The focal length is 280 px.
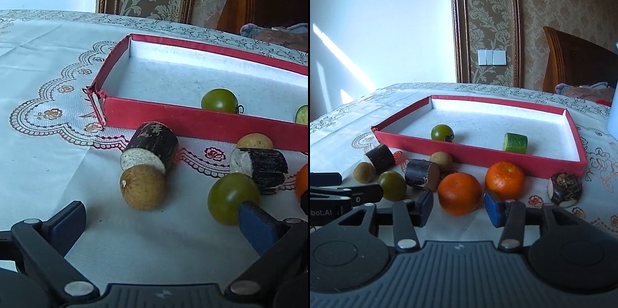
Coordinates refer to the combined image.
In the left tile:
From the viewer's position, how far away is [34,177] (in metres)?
0.186

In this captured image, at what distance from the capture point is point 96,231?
16.0 centimetres

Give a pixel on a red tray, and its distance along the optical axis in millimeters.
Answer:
(242,128), 233 millimeters

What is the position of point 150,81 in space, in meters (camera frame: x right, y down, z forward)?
(-0.005, -0.086, 0.328)

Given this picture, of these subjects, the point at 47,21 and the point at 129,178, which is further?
the point at 47,21

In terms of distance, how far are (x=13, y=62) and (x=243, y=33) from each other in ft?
3.458

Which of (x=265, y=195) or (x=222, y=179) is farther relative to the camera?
(x=265, y=195)

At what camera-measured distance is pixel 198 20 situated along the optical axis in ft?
3.833

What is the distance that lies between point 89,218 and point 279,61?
1.184ft

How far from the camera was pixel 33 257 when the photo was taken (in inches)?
2.89

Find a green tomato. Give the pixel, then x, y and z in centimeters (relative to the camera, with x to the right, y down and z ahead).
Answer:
(220, 100), at (6.1, -4.9, 25.3)

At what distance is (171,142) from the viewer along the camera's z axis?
0.197 metres

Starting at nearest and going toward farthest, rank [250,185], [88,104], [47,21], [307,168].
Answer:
[250,185], [307,168], [88,104], [47,21]

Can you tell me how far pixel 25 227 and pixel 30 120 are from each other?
0.173 m

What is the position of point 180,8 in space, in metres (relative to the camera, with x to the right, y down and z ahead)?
(0.103, -0.579, 1.021)

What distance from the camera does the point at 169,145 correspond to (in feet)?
0.638

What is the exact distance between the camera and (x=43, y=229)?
0.341 feet

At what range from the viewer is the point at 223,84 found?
1.161 feet

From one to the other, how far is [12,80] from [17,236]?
27.0 cm
